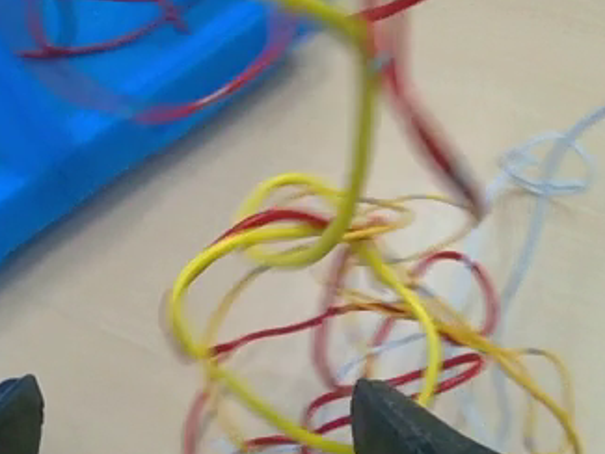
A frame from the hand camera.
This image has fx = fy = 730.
What's the distance between pixel 47,13 and pixel 69,395? (Unit: mm)

222

Based on this photo, what's the distance between pixel 416,120 and pixel 244,183? (Unit: mm)

84

what depth is pixel 527,140 at
(Unit: mm)

349

